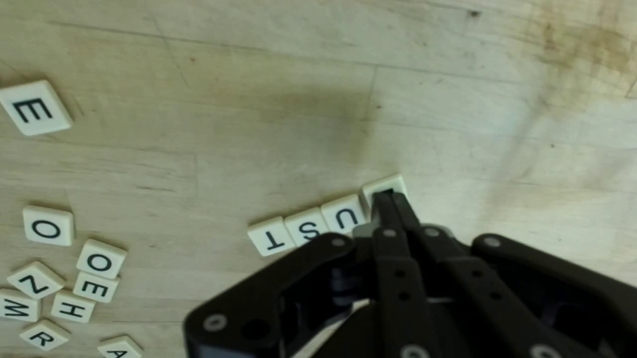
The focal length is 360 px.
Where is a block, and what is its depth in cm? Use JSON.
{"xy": [30, 101], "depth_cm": 13.4}
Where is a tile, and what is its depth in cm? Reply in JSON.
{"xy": [50, 229], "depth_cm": 16.6}
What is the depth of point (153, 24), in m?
0.127
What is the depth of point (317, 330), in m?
0.114
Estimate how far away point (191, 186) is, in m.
0.164
